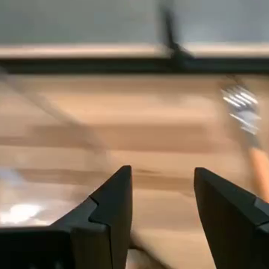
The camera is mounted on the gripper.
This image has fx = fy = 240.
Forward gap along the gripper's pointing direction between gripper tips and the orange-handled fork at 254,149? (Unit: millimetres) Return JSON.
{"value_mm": 156}
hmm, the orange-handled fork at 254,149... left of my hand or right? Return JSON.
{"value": "right"}
